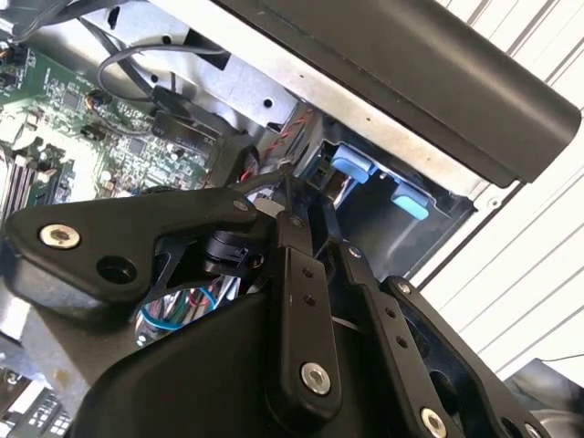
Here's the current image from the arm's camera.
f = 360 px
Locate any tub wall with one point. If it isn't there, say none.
none
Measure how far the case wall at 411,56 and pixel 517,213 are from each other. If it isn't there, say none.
10.4 inches
